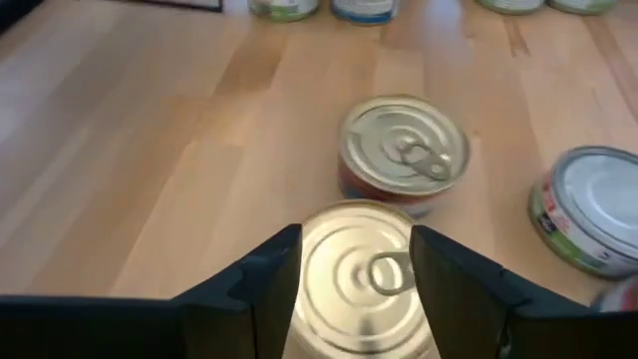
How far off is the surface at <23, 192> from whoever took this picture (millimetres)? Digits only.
218
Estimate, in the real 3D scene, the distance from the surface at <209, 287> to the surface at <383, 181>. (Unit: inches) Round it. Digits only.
6
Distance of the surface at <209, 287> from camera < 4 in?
Yes.
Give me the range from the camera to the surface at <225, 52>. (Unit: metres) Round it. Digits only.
0.31
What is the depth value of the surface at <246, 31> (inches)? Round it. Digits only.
13
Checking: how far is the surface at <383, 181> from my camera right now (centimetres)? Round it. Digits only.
19
